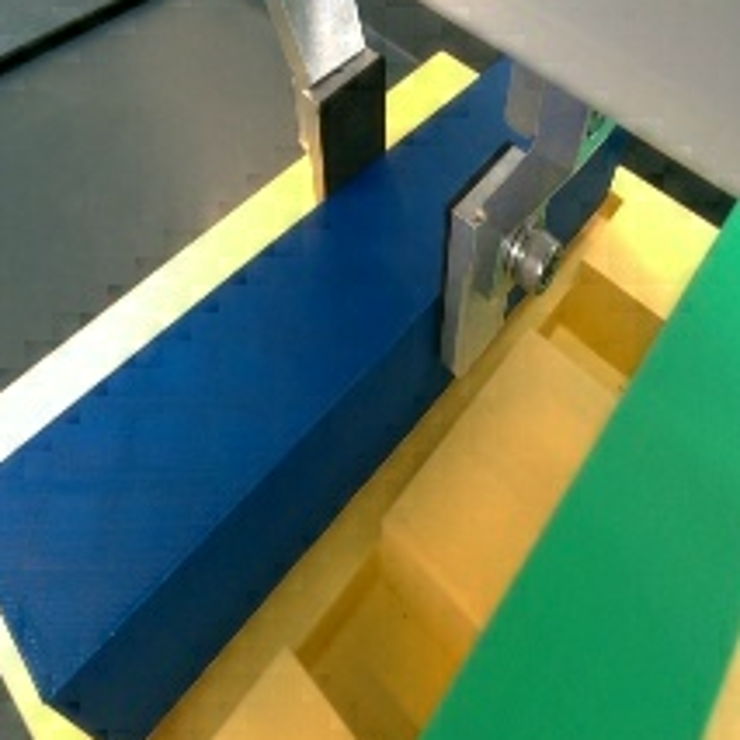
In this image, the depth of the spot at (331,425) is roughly 0.121m.
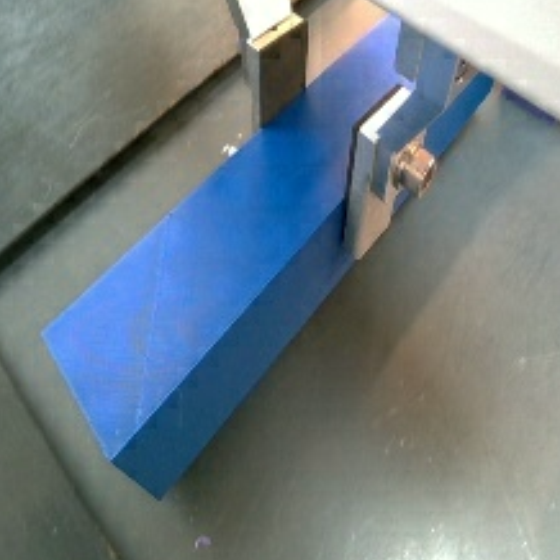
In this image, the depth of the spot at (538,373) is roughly 0.147m.
